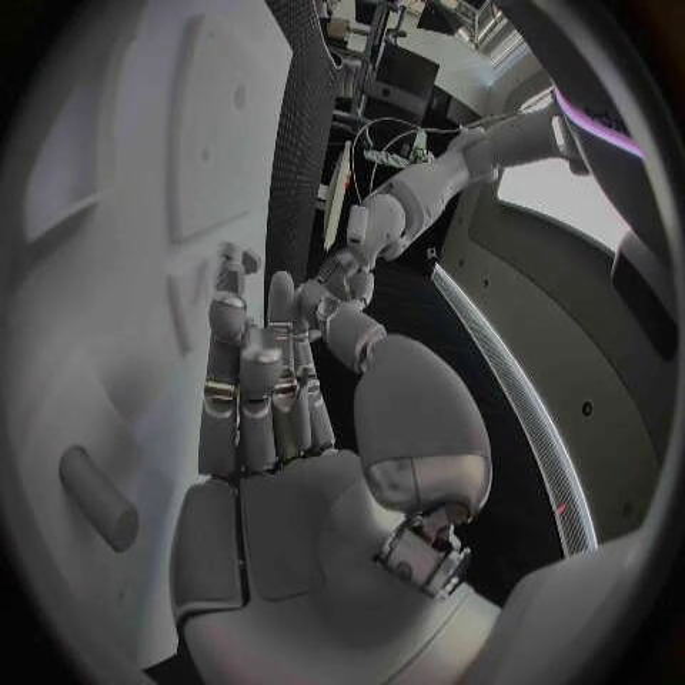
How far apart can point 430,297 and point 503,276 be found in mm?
912

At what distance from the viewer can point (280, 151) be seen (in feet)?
0.67

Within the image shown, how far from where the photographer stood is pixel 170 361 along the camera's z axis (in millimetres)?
104

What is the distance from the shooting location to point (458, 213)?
2.09 meters

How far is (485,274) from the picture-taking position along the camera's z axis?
5.474 ft

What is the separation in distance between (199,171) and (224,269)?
0.226 feet

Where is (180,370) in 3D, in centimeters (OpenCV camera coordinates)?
(-12.0, 1.7, 11.7)

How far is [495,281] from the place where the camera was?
5.020 feet

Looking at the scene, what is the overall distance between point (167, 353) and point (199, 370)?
0.153 ft

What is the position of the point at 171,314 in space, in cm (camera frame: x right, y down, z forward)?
(-11.0, -1.5, 9.8)

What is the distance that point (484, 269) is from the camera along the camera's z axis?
1.69 meters

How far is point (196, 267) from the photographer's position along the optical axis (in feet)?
0.37

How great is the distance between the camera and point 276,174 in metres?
0.22

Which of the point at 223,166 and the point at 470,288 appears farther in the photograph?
the point at 470,288

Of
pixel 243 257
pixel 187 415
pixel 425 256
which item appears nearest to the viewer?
pixel 187 415

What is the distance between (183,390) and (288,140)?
0.29m

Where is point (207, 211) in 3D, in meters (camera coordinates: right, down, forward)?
(-0.094, -0.075, 0.108)

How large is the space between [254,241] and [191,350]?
13.0 cm

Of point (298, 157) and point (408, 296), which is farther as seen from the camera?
point (408, 296)

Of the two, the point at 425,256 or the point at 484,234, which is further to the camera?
the point at 425,256

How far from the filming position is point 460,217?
6.812 ft

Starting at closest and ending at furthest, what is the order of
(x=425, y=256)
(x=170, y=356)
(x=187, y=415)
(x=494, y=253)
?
1. (x=170, y=356)
2. (x=187, y=415)
3. (x=494, y=253)
4. (x=425, y=256)

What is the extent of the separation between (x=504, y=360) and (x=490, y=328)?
32.6 cm
